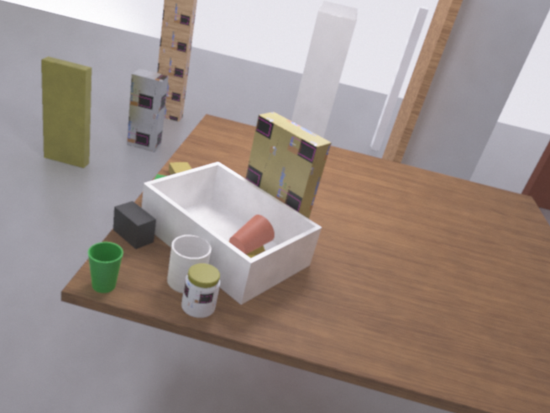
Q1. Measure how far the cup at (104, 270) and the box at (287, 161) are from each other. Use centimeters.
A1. Roughly 53 cm.

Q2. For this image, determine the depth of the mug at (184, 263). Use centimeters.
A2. That's 109 cm.

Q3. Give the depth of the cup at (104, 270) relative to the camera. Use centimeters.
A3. That's 104 cm.

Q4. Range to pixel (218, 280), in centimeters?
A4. 105 cm, roughly.

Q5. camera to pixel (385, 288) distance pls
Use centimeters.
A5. Depth: 131 cm.

